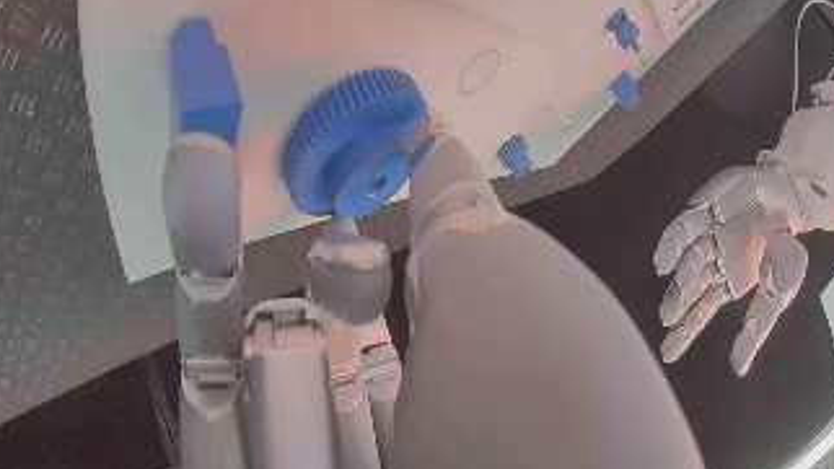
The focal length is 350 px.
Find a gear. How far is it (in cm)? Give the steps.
Location: (350, 138)
Endpoints: (295, 204), (416, 83)
Size in pixels = sqrt((416 - 295)**2 + (204 - 83)**2) = 171 px
True size ~ 5.6 cm
Depth = focal length * true size / size in pixels = 350 * 5.6 / 171 = 11.5 cm
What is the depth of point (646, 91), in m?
0.37
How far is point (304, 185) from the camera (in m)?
0.12
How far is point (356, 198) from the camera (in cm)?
12.8
